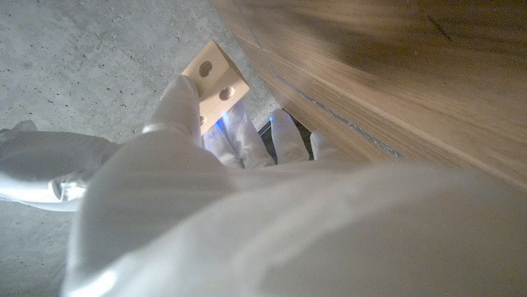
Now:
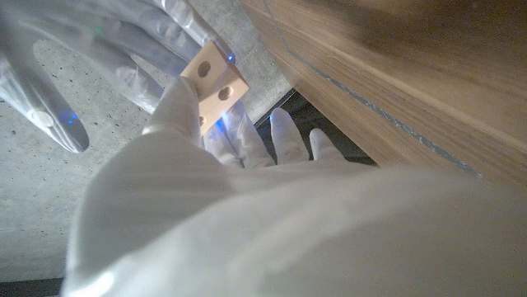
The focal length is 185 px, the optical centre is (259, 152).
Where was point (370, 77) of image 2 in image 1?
[348, 101]
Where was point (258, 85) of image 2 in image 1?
[250, 106]
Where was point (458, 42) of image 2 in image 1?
[409, 78]
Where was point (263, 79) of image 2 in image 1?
[255, 101]
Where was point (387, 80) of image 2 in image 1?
[362, 104]
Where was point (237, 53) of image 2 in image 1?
hidden
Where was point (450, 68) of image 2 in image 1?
[407, 97]
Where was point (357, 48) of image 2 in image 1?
[336, 77]
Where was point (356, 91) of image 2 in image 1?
[338, 113]
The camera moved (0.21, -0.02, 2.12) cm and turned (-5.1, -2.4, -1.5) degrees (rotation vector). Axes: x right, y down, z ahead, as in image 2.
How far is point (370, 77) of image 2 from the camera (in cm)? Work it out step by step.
In image 1: (348, 101)
Lens distortion: small, but non-square pixels can throw off triangulation
Depth ≈ 24.1 cm
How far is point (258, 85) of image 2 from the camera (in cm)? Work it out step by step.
In image 1: (250, 106)
Lens distortion: small
Without the rotation = (250, 106) rotated by (5.1, 2.4, 1.5) degrees = (259, 88)
Disparity in y = 88 − 85 = 3 px, too small to triangulate
Depth ≈ 78.2 cm
